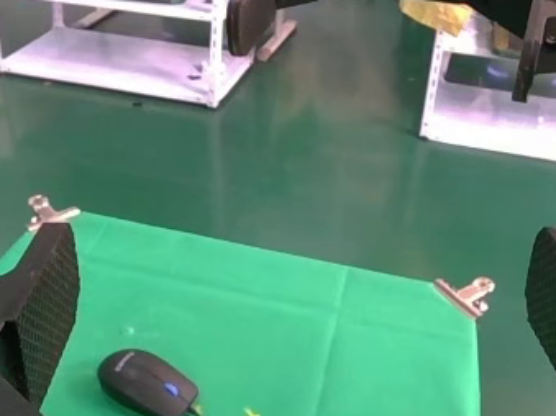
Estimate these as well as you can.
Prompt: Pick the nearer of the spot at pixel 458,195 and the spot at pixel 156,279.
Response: The spot at pixel 156,279.

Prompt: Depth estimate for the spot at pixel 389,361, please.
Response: Somewhere near 76.5 centimeters.

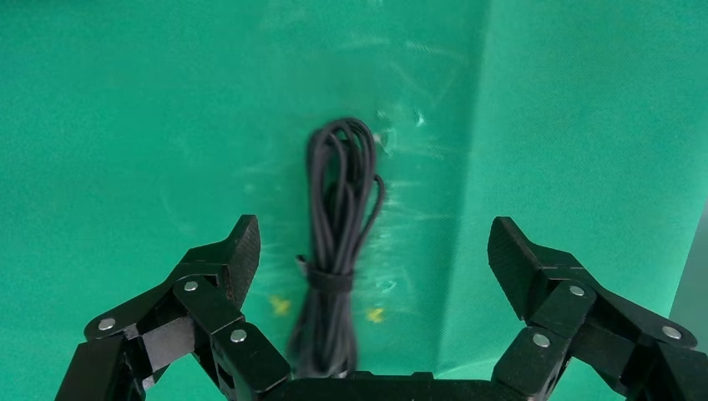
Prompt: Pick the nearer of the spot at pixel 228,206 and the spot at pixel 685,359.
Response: The spot at pixel 685,359.

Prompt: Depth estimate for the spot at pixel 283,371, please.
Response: Somewhere near 7.5 centimeters.

